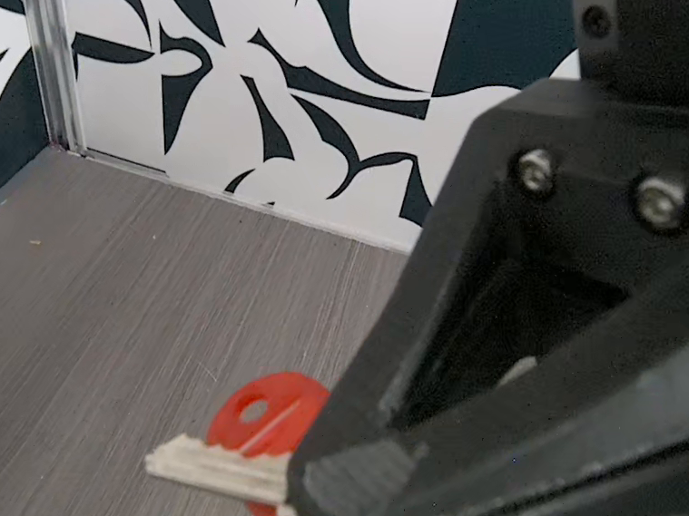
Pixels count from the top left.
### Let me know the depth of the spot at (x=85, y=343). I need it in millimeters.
564 millimeters

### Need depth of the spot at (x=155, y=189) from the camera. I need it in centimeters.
74.5 centimeters

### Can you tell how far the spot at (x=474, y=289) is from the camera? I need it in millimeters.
105 millimeters

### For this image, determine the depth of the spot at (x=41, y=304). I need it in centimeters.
58.8 centimeters

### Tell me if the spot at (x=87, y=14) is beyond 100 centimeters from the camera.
no

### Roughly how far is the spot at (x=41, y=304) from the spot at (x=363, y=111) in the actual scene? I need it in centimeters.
40.5 centimeters

